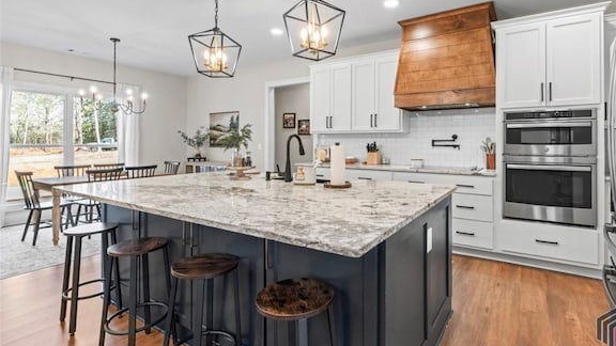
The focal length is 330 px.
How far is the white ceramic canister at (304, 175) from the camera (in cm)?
252.1
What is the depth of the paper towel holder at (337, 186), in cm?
232.2
